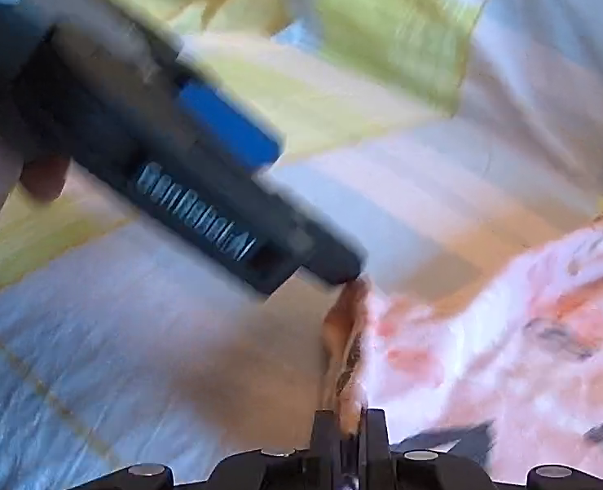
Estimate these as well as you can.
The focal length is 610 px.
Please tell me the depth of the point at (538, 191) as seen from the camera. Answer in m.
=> around 0.463m
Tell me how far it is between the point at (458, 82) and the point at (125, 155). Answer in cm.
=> around 49.9cm
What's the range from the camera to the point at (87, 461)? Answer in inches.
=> around 6.5in
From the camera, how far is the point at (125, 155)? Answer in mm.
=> around 132mm
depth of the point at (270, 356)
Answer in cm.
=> around 21.2cm
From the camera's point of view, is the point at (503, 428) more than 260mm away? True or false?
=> false
